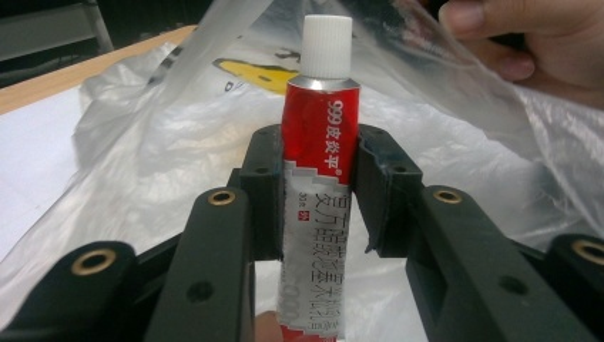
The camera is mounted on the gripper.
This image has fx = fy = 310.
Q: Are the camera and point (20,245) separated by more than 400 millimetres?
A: Nope.
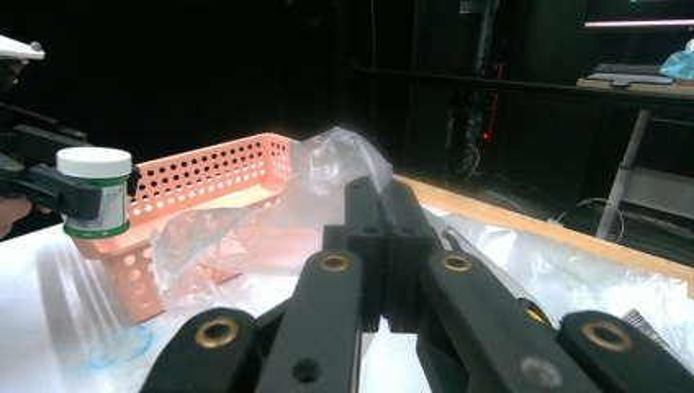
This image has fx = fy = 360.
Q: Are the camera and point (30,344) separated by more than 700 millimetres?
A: Nope.
